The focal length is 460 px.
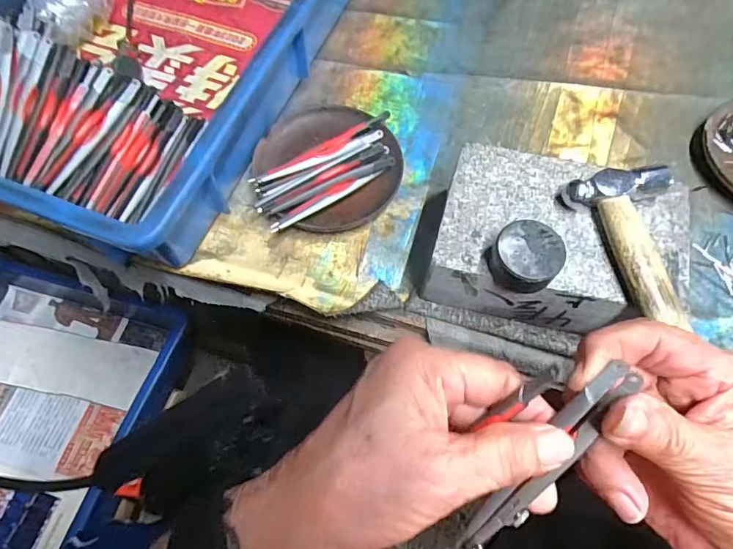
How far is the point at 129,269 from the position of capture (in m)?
0.36

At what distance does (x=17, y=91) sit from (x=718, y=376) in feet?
1.40

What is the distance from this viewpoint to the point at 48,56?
0.31m

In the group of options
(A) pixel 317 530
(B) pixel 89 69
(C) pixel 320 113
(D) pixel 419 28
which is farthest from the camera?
(D) pixel 419 28

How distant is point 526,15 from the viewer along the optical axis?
44.6 centimetres

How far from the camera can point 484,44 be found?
16.87 inches

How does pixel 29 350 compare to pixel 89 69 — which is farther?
pixel 29 350

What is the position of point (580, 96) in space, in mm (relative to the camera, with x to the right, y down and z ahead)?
(185, -154, 399)

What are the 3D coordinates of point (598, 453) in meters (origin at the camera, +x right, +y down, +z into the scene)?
(0.094, 0.073, 0.187)

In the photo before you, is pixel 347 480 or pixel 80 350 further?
pixel 80 350

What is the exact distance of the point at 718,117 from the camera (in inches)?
14.73

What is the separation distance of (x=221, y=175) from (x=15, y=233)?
189 mm

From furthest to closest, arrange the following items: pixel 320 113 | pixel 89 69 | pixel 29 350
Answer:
1. pixel 29 350
2. pixel 320 113
3. pixel 89 69

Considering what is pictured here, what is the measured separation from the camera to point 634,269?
25.4 cm

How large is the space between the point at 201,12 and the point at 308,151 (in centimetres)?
20.9

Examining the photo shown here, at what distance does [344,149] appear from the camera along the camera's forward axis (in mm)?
359

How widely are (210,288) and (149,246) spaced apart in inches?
3.25

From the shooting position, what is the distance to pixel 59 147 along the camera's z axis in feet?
1.02

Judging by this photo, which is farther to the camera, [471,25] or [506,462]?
[471,25]

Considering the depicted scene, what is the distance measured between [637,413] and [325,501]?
0.11 meters

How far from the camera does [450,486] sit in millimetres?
159

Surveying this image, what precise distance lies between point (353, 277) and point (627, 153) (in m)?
0.25

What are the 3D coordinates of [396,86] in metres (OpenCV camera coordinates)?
(0.026, -0.165, 0.404)
